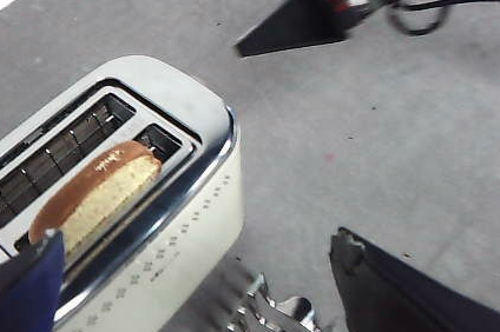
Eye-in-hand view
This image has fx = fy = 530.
Considering only the image, should the toaster be slid left or right to align with the gripper? Return JSON.
Answer:
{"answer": "right"}
Which vertical direction in the image leads the gripper toward the toaster? Return JSON.
Answer:
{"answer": "down"}
Could you check whether the gripper is right or left of the bread in this image? Return JSON.
Answer:
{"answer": "right"}
Would the gripper's fingertips stop short of the toaster on a forward move of 20 inches? Return JSON.
Answer:
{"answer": false}
